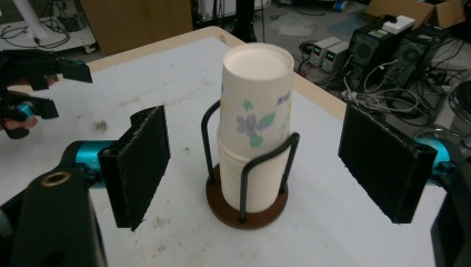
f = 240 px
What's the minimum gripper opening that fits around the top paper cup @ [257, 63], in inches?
The top paper cup @ [257, 63] is roughly 2.2 inches across.

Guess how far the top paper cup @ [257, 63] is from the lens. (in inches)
The top paper cup @ [257, 63] lies at roughly 7.4 inches from the camera.

